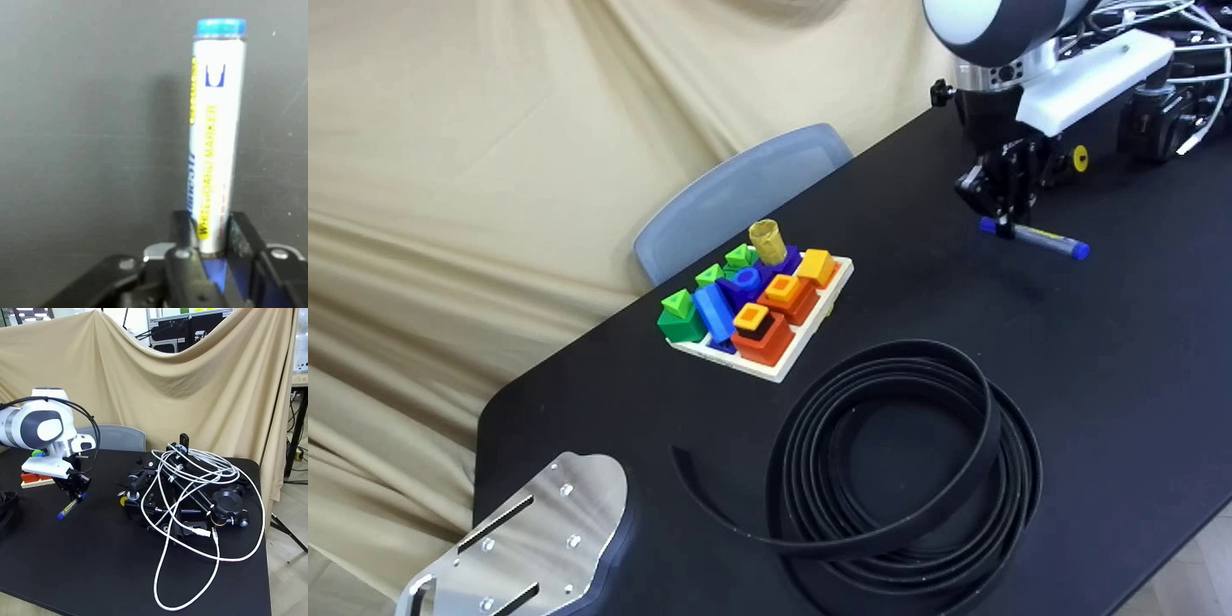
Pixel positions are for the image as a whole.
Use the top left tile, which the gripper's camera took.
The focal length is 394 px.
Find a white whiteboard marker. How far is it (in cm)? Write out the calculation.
Position in the image: (216, 134)
Edges: (189, 135), (236, 138)
Apparent span = √((236 − 189)² + (138 − 135)²) = 47 px
True span ≈ 1.8 cm
Depth = focal length × true span / apparent span = 394 × 1.8 / 47 = 15.1 cm
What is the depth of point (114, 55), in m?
0.189
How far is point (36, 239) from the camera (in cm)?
21.4
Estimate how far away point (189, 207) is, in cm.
16.7
